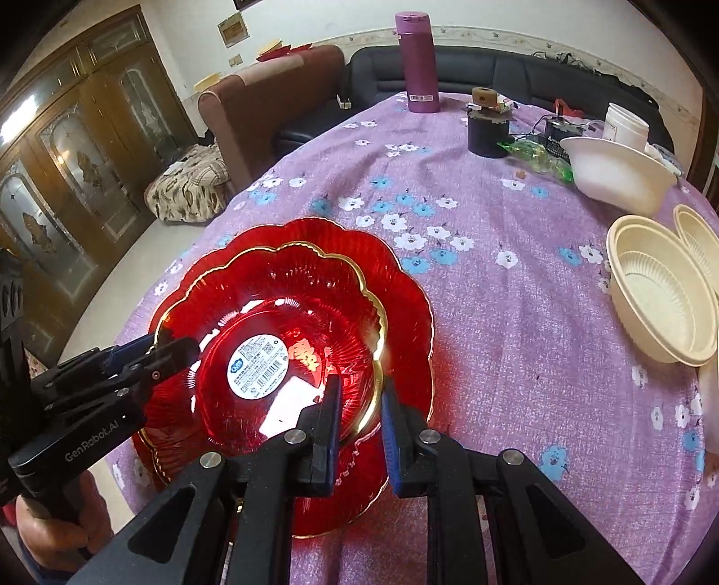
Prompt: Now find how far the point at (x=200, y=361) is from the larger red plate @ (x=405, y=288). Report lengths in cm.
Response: Looks like 14.1cm.

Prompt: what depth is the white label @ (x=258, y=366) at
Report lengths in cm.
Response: Roughly 16.0cm.

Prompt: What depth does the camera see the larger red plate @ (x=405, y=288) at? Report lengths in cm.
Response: Looks like 13.7cm.

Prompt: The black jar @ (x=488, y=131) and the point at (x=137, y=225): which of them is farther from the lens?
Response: The point at (x=137, y=225).

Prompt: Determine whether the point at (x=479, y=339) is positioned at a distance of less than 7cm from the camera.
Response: no

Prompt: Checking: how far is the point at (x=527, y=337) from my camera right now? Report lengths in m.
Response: It's roughly 0.161m from the lens.

